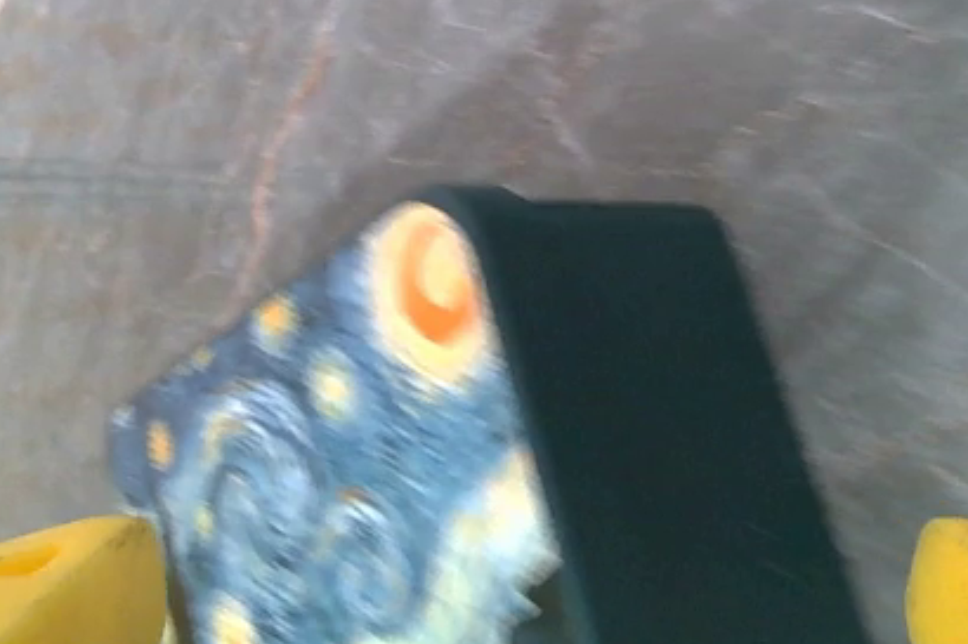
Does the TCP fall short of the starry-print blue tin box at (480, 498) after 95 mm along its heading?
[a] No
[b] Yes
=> [a] No
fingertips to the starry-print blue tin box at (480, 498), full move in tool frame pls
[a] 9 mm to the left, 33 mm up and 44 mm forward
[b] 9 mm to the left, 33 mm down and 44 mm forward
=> [b] 9 mm to the left, 33 mm down and 44 mm forward
